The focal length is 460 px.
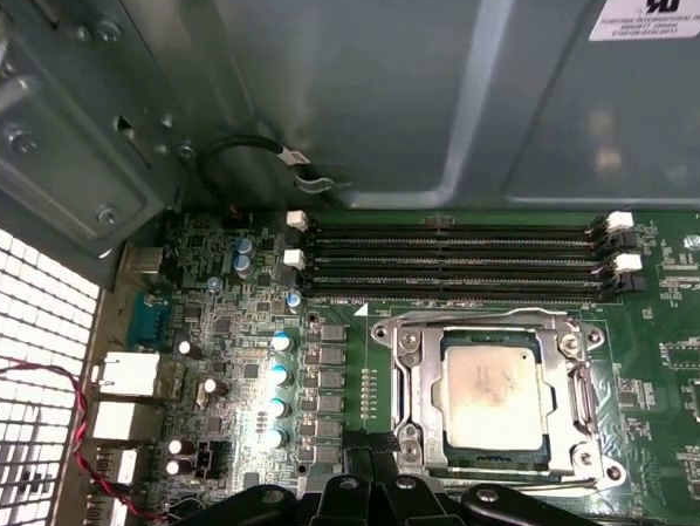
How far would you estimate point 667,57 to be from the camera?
14.4cm

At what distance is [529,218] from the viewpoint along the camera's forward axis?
229mm

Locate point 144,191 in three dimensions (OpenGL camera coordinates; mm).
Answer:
(-78, 27, -175)

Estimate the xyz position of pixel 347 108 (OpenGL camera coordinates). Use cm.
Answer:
(-0.1, 5.8, -17.5)

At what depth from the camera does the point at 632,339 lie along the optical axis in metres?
0.205

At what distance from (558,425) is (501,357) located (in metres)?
0.034

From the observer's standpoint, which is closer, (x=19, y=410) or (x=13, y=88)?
(x=13, y=88)

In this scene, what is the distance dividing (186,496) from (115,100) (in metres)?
0.157

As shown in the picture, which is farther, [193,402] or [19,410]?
[193,402]

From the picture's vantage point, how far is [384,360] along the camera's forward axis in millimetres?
208

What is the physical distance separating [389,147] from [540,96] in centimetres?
6.1

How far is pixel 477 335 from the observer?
0.208 m

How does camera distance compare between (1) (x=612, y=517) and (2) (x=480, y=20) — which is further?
(1) (x=612, y=517)

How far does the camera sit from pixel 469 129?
7.13 inches

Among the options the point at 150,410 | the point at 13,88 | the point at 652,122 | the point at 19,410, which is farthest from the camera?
the point at 150,410

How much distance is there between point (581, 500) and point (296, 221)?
0.547ft

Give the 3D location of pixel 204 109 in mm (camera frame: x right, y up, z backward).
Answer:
(-55, 58, -174)

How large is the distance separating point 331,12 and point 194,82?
56 millimetres

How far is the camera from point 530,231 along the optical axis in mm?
224

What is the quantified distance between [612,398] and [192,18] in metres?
0.214

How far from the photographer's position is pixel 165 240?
0.773ft

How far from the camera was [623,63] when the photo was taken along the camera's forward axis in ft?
0.481

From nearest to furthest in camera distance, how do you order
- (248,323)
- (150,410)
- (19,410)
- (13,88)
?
(13,88) → (19,410) → (150,410) → (248,323)
